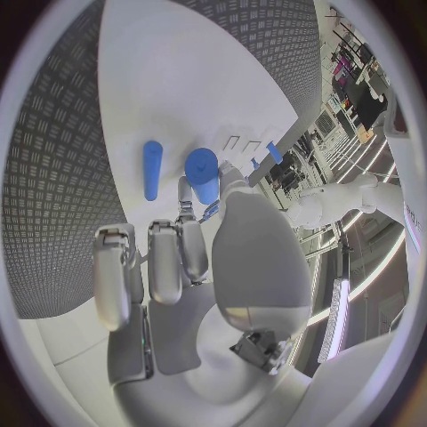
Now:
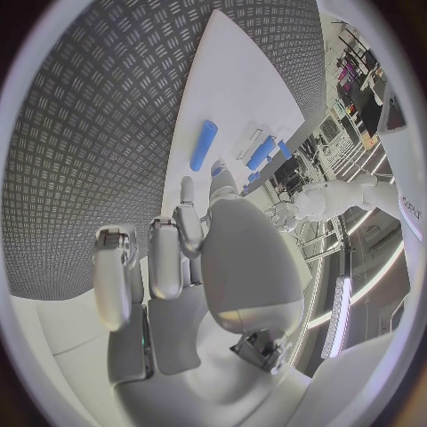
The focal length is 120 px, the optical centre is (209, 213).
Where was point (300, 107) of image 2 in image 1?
[291, 103]
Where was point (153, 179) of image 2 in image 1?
[110, 213]
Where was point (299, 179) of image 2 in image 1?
[294, 175]
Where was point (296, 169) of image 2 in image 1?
[291, 166]
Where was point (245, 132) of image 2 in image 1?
[218, 141]
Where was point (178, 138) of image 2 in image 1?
[119, 173]
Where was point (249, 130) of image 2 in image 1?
[223, 138]
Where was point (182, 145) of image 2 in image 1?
[129, 177]
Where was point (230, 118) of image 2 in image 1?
[189, 131]
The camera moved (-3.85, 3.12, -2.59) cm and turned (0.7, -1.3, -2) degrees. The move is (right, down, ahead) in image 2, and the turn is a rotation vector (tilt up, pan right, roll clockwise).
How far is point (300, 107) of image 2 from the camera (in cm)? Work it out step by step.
Same point in image 1: (291, 103)
Lens distortion: too large to triangulate
Depth by eye ≈ 18.4 cm
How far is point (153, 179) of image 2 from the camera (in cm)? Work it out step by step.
Same point in image 1: (110, 213)
Lens distortion: too large to triangulate
Depth by eye ≈ 13.5 cm
